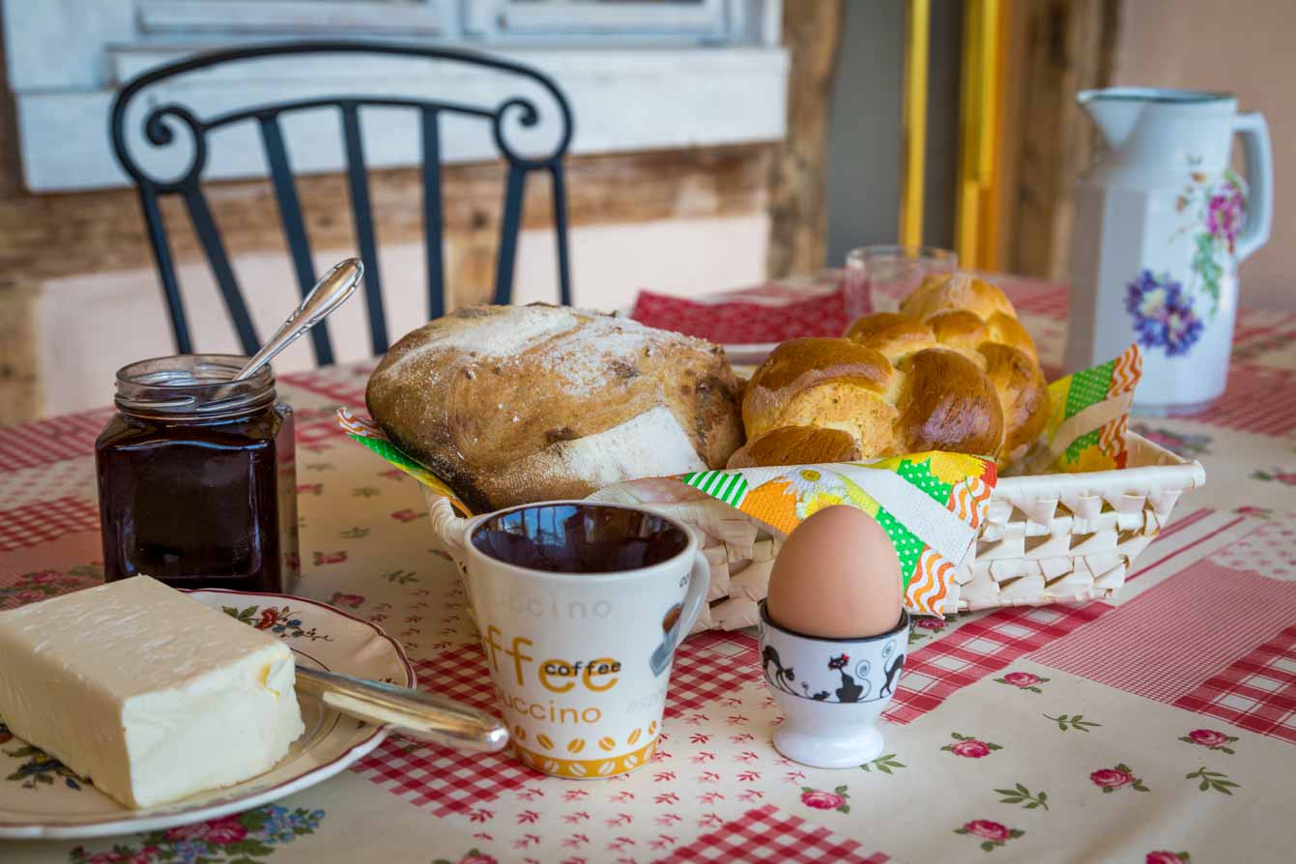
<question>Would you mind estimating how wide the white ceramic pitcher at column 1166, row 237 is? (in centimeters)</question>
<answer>approx. 11.8 centimetres</answer>
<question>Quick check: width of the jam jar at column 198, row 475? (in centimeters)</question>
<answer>approx. 9.0 centimetres</answer>
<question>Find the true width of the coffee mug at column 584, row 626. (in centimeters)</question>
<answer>approx. 8.4 centimetres</answer>
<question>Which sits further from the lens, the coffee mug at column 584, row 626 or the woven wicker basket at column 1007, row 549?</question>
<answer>the woven wicker basket</answer>
